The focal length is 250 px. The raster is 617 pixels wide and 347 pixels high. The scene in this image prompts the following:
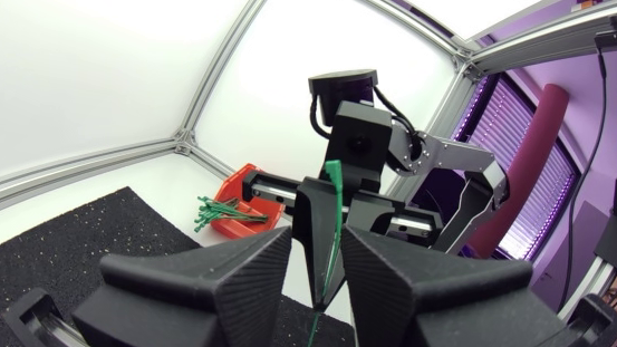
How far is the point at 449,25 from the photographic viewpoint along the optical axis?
0.573 m

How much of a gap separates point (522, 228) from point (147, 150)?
360.9cm

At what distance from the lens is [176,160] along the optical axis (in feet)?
2.440

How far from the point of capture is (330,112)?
0.241 m

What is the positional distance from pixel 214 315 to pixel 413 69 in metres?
0.843

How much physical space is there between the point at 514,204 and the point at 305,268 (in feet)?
7.057

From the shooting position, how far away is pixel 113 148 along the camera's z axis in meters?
0.499

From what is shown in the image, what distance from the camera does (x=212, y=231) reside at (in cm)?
54.8

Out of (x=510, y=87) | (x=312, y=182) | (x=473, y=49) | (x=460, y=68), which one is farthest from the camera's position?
(x=510, y=87)

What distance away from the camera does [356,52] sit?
0.722 meters

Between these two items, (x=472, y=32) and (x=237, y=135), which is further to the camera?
(x=237, y=135)

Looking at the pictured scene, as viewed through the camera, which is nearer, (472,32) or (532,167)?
(472,32)

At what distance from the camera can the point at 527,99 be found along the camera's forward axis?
6.353 feet

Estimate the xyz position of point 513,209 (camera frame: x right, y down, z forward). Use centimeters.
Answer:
(183.9, 34.3, 171.1)

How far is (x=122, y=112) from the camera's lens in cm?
48.7

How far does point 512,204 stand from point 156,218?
248.9 cm

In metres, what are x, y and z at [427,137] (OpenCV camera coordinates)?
(0.135, -0.040, 0.262)

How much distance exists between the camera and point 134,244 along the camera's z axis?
13.99 inches

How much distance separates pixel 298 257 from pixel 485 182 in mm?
492

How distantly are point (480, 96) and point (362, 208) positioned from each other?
287.4 cm

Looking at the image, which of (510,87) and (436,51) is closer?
(436,51)

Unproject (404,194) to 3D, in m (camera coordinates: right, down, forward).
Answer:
(0.307, 0.070, 0.769)

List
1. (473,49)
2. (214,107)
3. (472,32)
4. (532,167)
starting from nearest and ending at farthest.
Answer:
(472,32) → (473,49) → (214,107) → (532,167)
